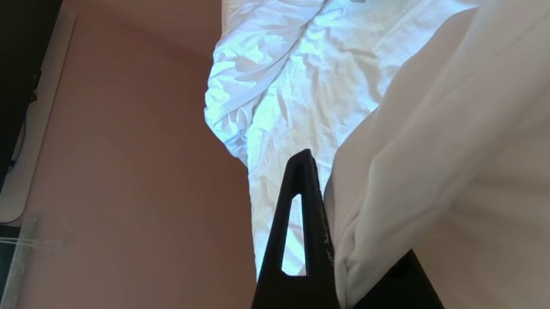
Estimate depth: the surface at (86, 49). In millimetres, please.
2139 mm
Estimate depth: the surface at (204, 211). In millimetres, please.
1997 mm
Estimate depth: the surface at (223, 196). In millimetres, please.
2120 mm
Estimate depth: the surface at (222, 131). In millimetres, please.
1297 mm
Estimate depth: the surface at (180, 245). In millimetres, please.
1809 mm
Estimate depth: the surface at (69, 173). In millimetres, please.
1705 mm
